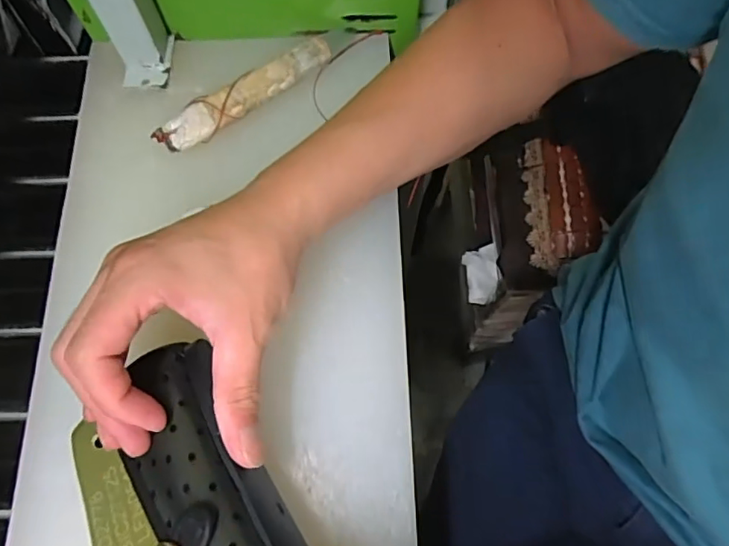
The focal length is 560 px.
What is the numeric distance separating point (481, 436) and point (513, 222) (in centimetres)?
28.5

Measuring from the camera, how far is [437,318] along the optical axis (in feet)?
3.782

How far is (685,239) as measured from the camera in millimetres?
279

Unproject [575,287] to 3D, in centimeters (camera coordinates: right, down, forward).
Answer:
(17.5, 1.3, 46.7)

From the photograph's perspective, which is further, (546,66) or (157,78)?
(157,78)

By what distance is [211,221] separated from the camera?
0.930ft

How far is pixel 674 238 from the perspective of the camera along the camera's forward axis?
0.286 m

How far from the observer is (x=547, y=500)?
45.0 centimetres

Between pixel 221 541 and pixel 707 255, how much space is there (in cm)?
26.4

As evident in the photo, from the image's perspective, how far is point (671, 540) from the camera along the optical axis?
372 mm

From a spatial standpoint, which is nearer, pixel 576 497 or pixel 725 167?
pixel 725 167

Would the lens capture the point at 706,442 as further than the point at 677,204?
Yes

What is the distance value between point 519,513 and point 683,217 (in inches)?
11.37

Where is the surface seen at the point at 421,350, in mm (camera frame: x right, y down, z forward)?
(111, 152, 1089)

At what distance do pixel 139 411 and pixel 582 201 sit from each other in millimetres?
538

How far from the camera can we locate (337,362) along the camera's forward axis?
0.357 m

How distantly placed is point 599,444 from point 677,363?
11.2 centimetres

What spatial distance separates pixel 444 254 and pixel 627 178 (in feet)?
1.829

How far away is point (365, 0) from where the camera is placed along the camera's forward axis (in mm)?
413

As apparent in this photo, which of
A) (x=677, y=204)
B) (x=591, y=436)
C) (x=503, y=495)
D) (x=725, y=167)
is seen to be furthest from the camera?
(x=503, y=495)

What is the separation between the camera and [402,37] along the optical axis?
44.8 cm

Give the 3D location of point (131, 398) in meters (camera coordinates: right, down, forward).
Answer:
(-0.110, 0.059, 0.261)

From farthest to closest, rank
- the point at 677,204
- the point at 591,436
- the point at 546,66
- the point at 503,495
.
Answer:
the point at 503,495
the point at 591,436
the point at 546,66
the point at 677,204
